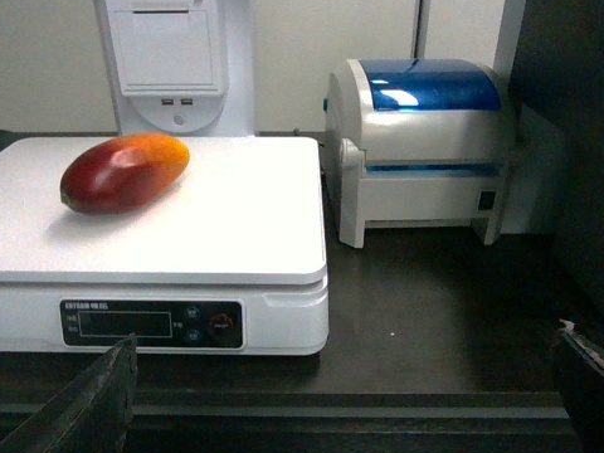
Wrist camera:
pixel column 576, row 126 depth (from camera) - 15.4 in
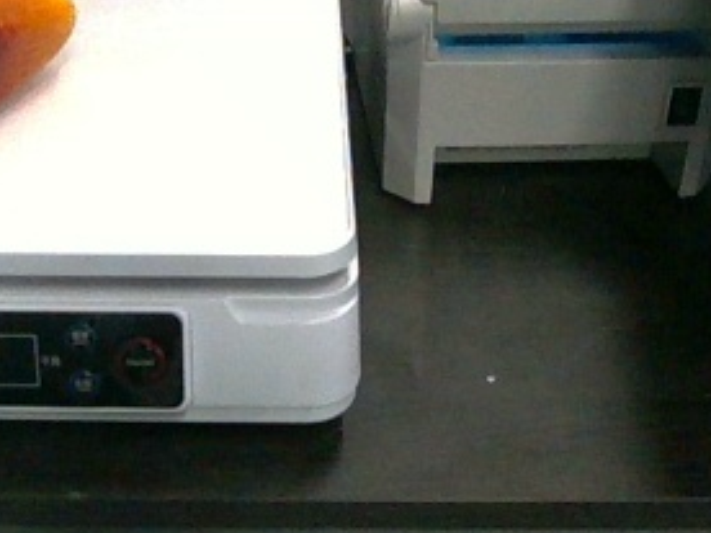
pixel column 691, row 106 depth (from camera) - 20.9 in
